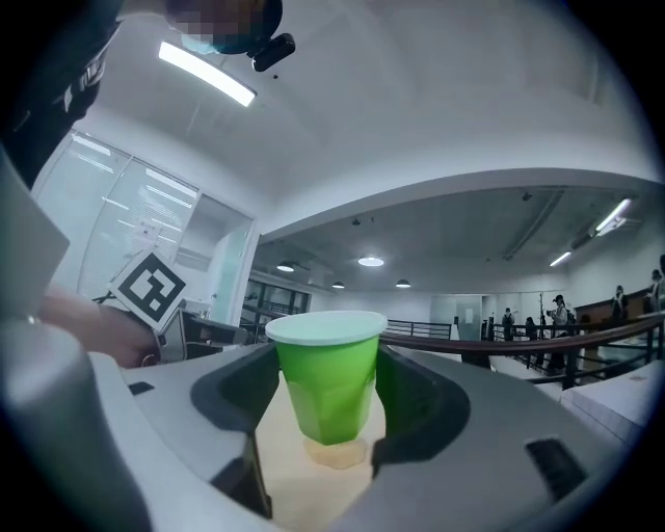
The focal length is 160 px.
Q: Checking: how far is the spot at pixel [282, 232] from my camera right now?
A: 210.9 cm
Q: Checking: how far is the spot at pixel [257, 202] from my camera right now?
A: 220.3 cm
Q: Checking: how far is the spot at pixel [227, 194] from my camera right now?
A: 185.5 cm
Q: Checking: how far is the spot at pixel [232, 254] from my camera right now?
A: 221.7 cm
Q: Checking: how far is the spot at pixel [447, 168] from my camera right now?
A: 88.8 cm
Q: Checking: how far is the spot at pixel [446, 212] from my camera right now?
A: 267.9 cm
